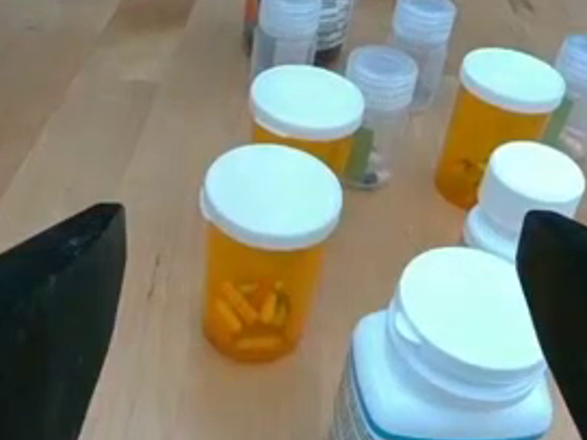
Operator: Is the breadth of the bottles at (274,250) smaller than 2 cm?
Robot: no
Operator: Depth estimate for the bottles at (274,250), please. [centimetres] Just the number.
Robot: 22.7
